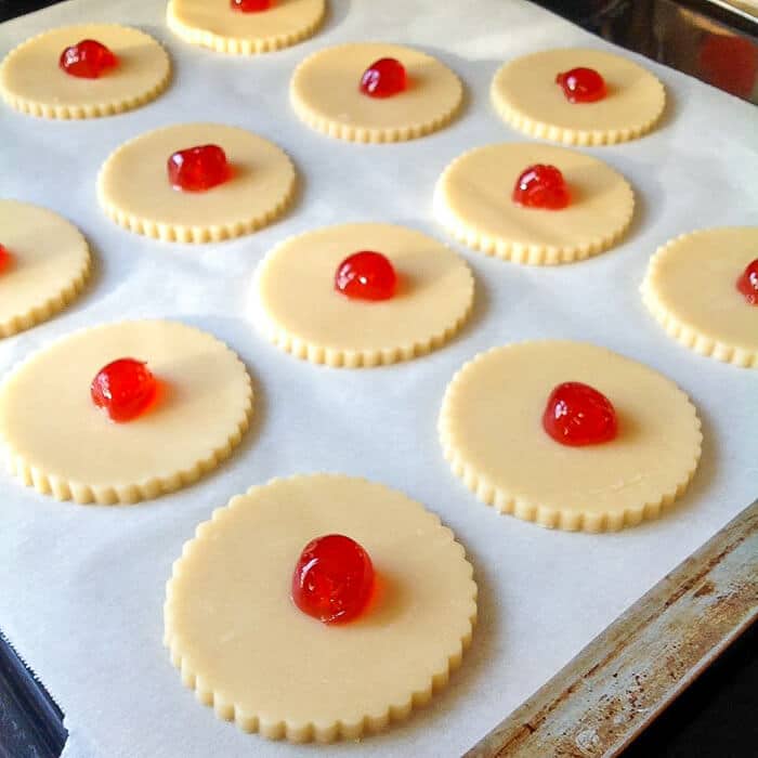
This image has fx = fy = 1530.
1. Looking at the picture, what's the actual width of the glossy cherry at 332,578 (centimetres)? Answer in JSON.
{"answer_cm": 1.7}
2. Tell me if the pale cookie dough at 295,645 is wider than 10 centimeters. Answer in JSON.
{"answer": false}
